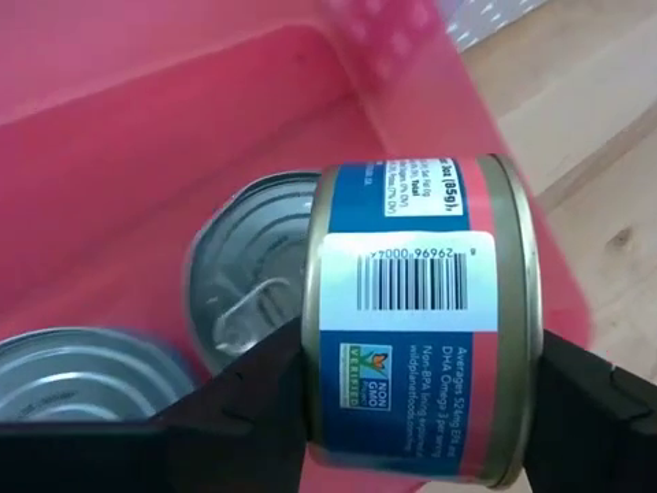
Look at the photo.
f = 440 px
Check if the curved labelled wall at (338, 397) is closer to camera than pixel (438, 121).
Yes.

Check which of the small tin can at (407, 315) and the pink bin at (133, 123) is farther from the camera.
The pink bin.

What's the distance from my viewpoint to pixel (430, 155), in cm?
Approximately 18.3 cm.

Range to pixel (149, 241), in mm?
Approximately 185 mm.

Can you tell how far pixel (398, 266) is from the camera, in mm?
Approximately 80 mm.

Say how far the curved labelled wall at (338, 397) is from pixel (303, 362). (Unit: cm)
Approximately 0.9 cm.

